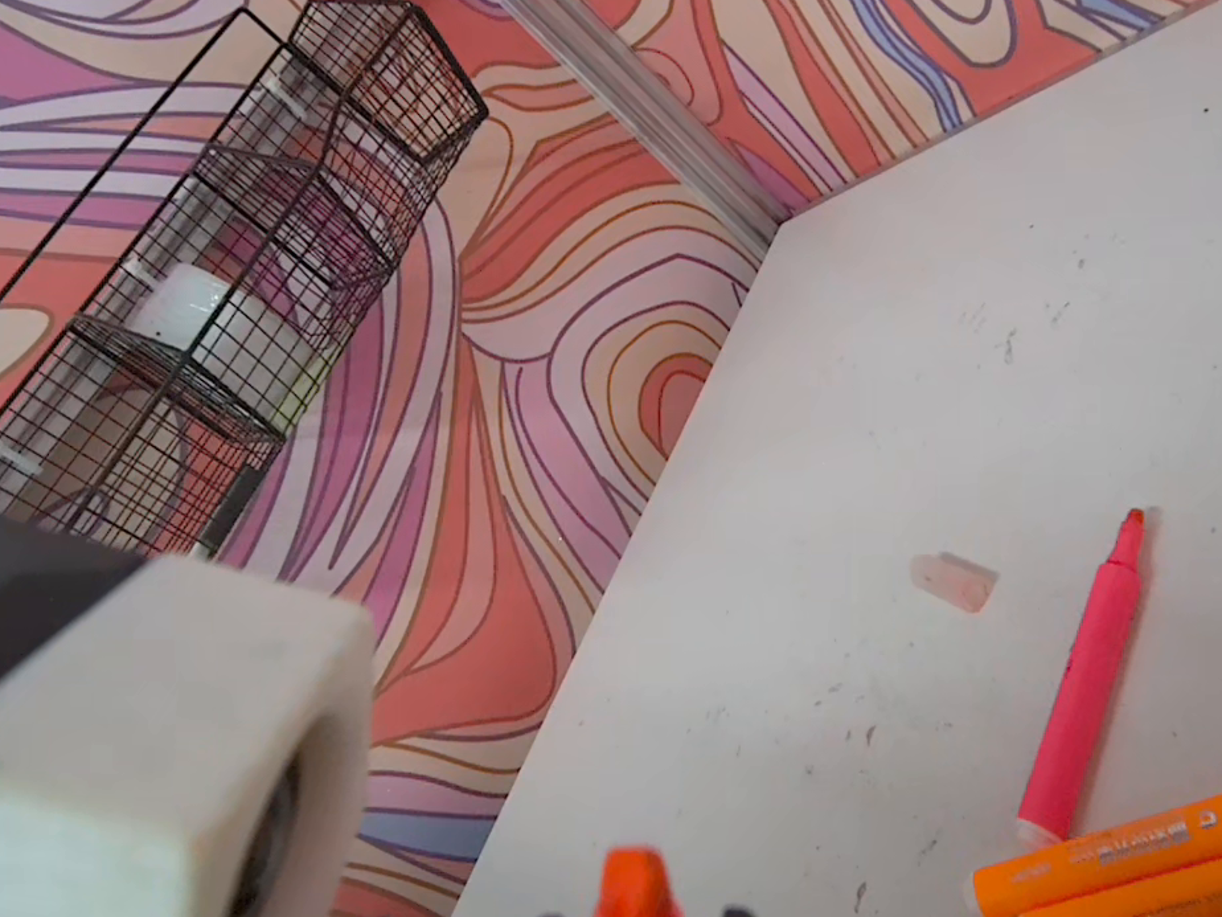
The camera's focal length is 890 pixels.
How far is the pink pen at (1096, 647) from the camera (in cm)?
31.1
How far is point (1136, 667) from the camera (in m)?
0.309
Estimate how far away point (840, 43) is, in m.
0.667
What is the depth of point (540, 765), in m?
0.605
